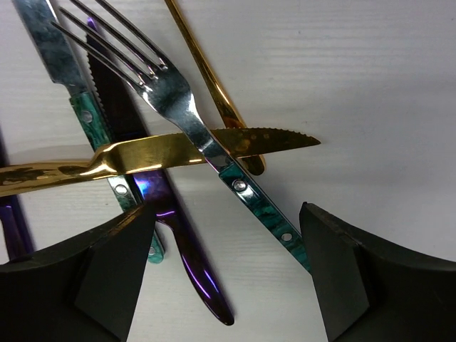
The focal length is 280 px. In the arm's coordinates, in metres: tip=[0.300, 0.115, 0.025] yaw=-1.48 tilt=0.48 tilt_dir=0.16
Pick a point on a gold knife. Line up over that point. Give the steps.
Gold knife: at (178, 153)
Where the gripper would land: (227, 190)
Error right in the picture ≈ -0.026 m
Error up in the picture ≈ 0.027 m
Picture right, in the arm's axes = (cos(yaw), sin(yaw)) = (cos(-1.48), sin(-1.48)) = (0.091, -0.996)
Picture up, in the arm's axes = (-sin(yaw), cos(yaw)) = (0.996, 0.091)
Move = error right × picture right + error up × picture up = -0.026 × (0.091, -0.996) + 0.027 × (0.996, 0.091) = (0.025, 0.028) m
New position = tip + move = (0.300, 0.115) + (0.025, 0.028) = (0.325, 0.143) m
Length of the move = √(0.025² + 0.028²) = 0.038 m
Lined up before moving (within 0.02 m)? 0.038 ≥ 0.02, so no
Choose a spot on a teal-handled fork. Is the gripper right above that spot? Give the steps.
Teal-handled fork: at (235, 185)
Where the gripper would land: (227, 190)
Error right in the picture ≈ 0.005 m
Error up in the picture ≈ 0.011 m
Picture right, in the arm's axes = (cos(yaw), sin(yaw)) = (cos(-1.48), sin(-1.48)) = (0.091, -0.996)
Picture up, in the arm's axes = (-sin(yaw), cos(yaw)) = (0.996, 0.091)
Move = error right × picture right + error up × picture up = 0.005 × (0.091, -0.996) + 0.011 × (0.996, 0.091) = (0.011, -0.004) m
New position = tip + move = (0.300, 0.115) + (0.011, -0.004) = (0.311, 0.111) m
Length of the move = √(0.011² + (-0.004)²) = 0.012 m
Lined up (within 0.02 m)? 0.012 < 0.02, so yes
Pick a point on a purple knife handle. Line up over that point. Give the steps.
Purple knife handle: at (194, 261)
Where the gripper would land: (227, 190)
Error right in the picture ≈ -0.023 m
Error up in the picture ≈ -0.052 m
Picture right, in the arm's axes = (cos(yaw), sin(yaw)) = (cos(-1.48), sin(-1.48)) = (0.091, -0.996)
Picture up, in the arm's axes = (-sin(yaw), cos(yaw)) = (0.996, 0.091)
Move = error right × picture right + error up × picture up = -0.023 × (0.091, -0.996) + (-0.052) × (0.996, 0.091) = (-0.054, 0.018) m
New position = tip + move = (0.300, 0.115) + (-0.054, 0.018) = (0.246, 0.133) m
Length of the move = √((-0.054)² + 0.018²) = 0.057 m
Lined up before moving (within 0.02 m)? 0.057 ≥ 0.02, so no
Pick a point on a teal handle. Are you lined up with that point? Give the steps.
Teal handle: at (78, 100)
Where the gripper would land: (227, 190)
Error right in the picture ≈ -0.078 m
Error up in the picture ≈ 0.055 m
Picture right, in the arm's axes = (cos(yaw), sin(yaw)) = (cos(-1.48), sin(-1.48)) = (0.091, -0.996)
Picture up, in the arm's axes = (-sin(yaw), cos(yaw)) = (0.996, 0.091)
Move = error right × picture right + error up × picture up = -0.078 × (0.091, -0.996) + 0.055 × (0.996, 0.091) = (0.048, 0.083) m
New position = tip + move = (0.300, 0.115) + (0.048, 0.083) = (0.348, 0.198) m
Length of the move = √(0.048² + 0.083²) = 0.096 m
Lined up (within 0.02 m)? 0.096 ≥ 0.02, so no
